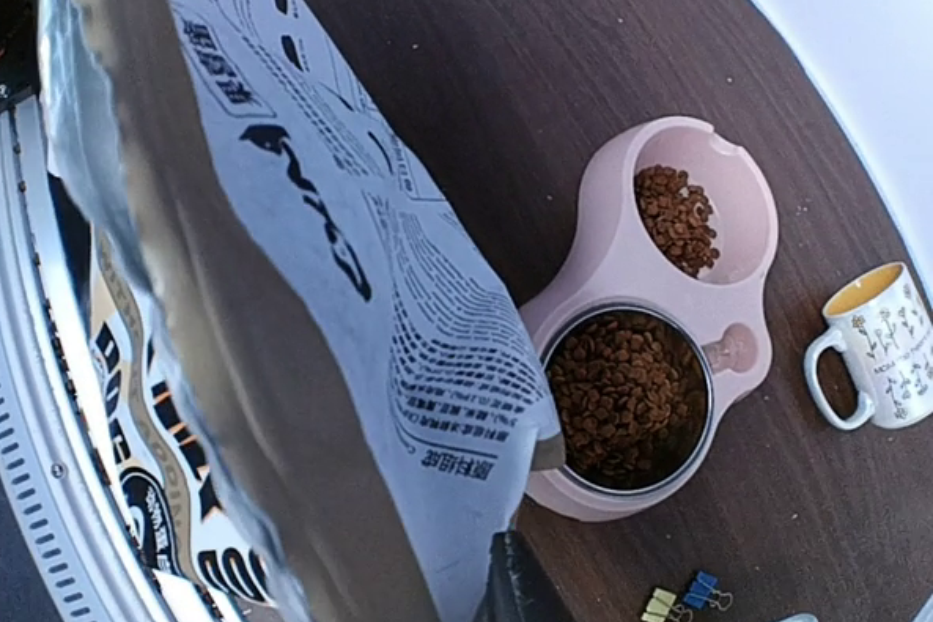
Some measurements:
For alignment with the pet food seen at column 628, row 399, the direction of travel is right.
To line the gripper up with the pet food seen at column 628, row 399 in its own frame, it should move 4.3 in right and 4.0 in down.
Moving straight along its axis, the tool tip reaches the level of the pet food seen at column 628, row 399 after 6.9 in.
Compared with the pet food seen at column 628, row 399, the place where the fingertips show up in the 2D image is lower.
